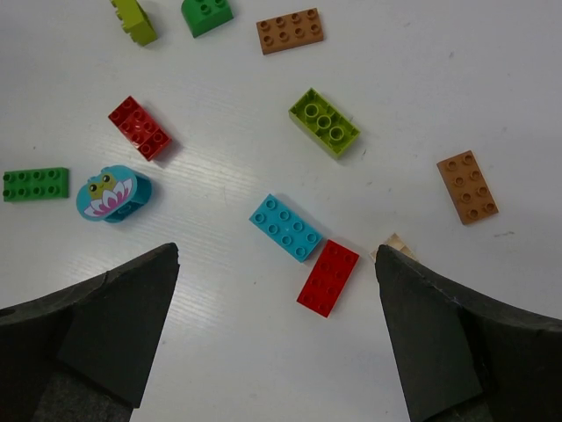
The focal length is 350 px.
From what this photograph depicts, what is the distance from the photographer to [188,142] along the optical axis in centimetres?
34.9

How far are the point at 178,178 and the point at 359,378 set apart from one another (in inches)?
10.15

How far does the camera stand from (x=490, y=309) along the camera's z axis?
0.257 ft

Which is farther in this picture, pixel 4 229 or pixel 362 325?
pixel 4 229

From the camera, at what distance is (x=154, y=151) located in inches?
13.11

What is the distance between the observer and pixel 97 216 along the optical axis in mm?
315

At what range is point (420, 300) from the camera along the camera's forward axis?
0.098 meters

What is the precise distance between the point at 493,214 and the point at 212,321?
0.279m

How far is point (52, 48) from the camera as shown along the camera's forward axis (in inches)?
14.54

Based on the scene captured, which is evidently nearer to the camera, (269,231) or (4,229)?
(269,231)

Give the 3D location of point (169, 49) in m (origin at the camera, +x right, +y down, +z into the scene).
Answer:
(-0.125, -0.167, 0.360)

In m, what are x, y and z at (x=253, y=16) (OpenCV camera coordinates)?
(-0.036, -0.200, 0.357)

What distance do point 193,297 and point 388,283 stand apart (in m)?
0.247

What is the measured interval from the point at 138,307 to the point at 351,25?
34.2 centimetres

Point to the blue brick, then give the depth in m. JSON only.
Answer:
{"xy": [285, 227], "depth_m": 0.315}

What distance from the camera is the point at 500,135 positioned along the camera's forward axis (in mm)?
328

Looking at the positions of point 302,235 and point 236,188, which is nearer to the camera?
point 302,235

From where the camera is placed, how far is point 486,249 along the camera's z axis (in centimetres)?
31.9
